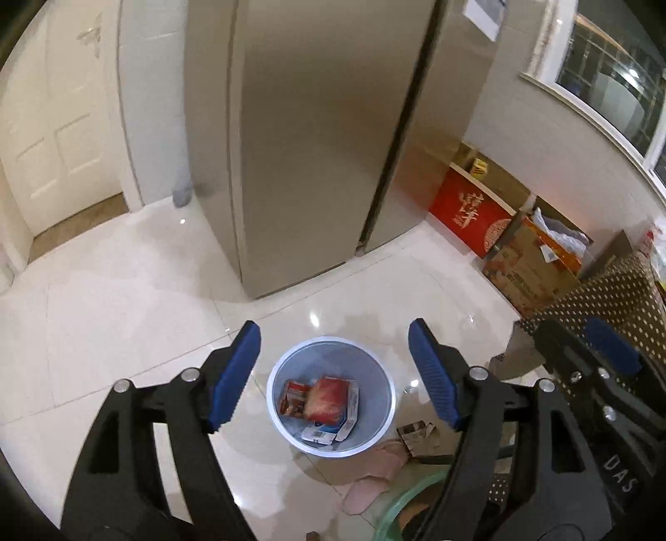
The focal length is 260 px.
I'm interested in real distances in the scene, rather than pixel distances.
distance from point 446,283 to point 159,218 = 50.9 in.
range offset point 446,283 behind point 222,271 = 6.0 in.
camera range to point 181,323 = 26.9 in.
